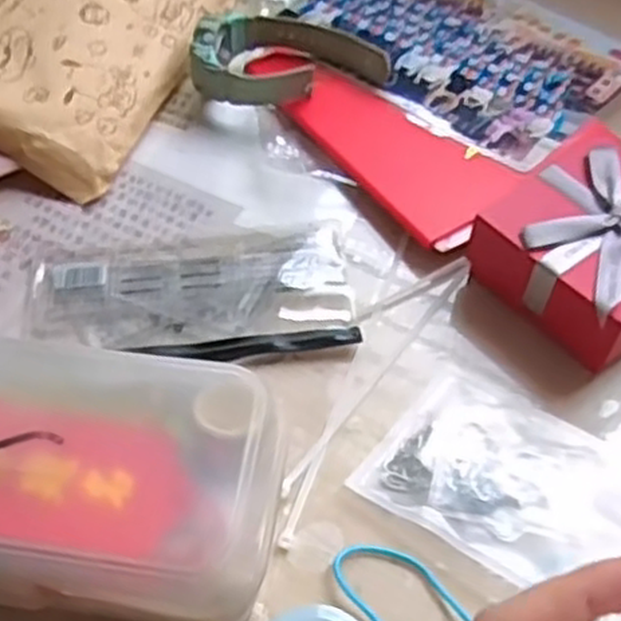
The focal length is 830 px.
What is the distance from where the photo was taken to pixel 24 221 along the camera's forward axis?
48.5cm

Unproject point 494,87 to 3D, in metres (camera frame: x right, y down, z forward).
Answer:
(0.106, -0.127, 0.525)

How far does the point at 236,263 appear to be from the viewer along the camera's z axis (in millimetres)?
452

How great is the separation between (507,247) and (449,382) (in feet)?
0.23

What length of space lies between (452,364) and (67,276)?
20.7 cm

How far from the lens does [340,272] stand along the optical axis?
1.482 ft

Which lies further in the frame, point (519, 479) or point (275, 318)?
point (275, 318)

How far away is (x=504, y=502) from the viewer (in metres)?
0.36

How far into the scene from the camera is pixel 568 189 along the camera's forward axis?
438 mm

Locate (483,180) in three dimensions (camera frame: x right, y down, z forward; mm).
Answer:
(93, -68, 475)

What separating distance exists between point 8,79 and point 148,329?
0.18 m

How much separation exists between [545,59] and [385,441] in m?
0.28

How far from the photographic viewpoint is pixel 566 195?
43.7cm

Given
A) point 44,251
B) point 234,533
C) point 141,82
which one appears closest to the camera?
point 234,533

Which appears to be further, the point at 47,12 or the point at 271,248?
the point at 47,12

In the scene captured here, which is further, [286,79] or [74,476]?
[286,79]

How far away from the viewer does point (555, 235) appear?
41.2cm

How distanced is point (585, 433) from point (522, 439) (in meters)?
0.03

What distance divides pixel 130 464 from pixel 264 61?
1.078 feet

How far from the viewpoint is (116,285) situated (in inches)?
17.44

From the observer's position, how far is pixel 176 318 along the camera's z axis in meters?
0.44

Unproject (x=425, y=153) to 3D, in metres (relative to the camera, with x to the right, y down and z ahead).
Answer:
(0.064, -0.086, 0.496)

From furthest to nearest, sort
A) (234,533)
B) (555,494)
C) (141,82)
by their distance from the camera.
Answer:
(141,82)
(555,494)
(234,533)
